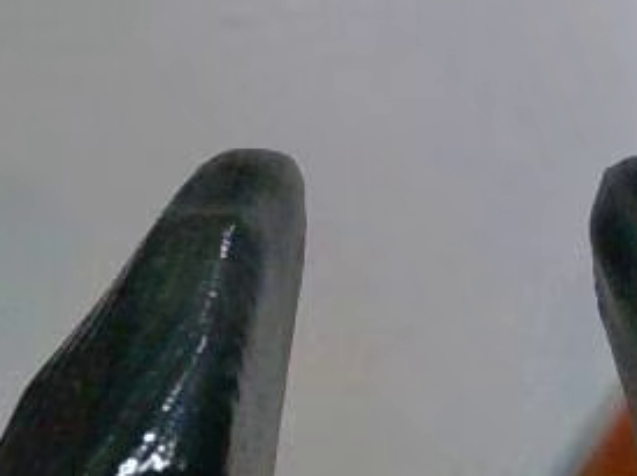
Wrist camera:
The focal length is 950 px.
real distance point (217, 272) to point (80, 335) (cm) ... 1
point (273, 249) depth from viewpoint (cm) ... 8
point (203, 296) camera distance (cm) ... 7
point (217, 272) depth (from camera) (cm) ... 7
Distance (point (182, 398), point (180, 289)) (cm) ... 1
